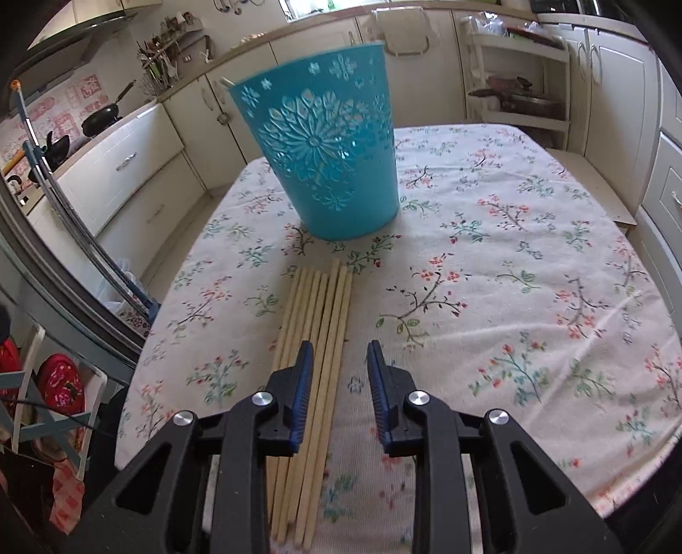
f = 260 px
| which nearer pixel <503, 373> or the table @ <512, 264> | Pixel <503, 373> |
| the turquoise basket @ <330, 154> distance from lens | 16.4 cm |
| pixel <341, 499> depth estimate | 10.2 cm |
| lens-to-pixel <316, 169> distance | 17.4 cm |
| pixel <128, 283> depth value | 55.0 cm |
| pixel <547, 291> observed depth | 14.5 cm |
| Distance (pixel <509, 304>, the turquoise basket @ <330, 154>) | 15.8 cm |
| lens-to-pixel <368, 236> distance | 22.9 cm |
